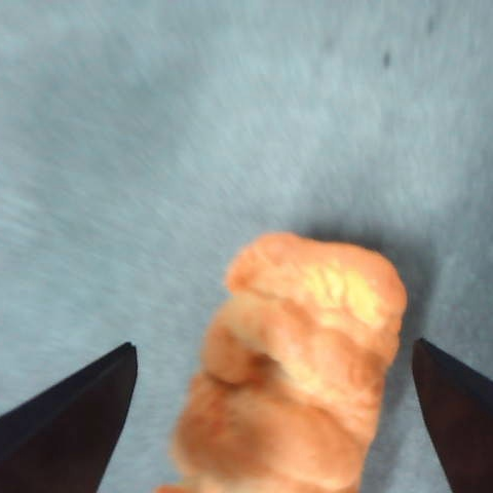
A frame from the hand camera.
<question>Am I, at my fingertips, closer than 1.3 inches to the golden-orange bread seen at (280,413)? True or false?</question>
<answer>True</answer>
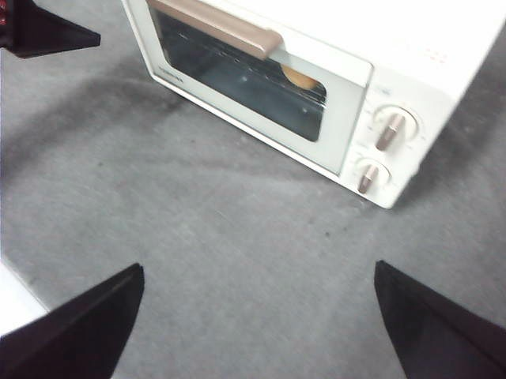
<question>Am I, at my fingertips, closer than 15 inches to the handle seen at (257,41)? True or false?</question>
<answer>True</answer>
